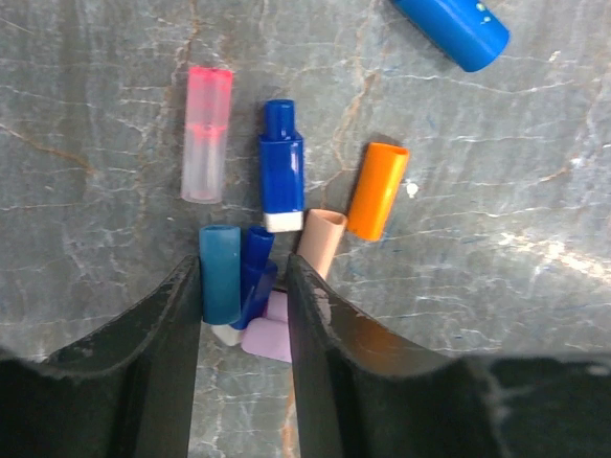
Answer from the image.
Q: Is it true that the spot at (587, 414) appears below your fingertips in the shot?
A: yes
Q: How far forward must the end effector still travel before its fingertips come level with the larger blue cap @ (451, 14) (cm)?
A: 3.4
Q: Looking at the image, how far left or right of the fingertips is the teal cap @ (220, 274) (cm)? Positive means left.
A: 0.7
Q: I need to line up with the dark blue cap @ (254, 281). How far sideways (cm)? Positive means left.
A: -0.4
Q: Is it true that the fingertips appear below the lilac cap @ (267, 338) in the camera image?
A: no
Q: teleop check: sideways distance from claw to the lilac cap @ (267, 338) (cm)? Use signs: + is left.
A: -0.8
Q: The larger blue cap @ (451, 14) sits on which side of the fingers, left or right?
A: right
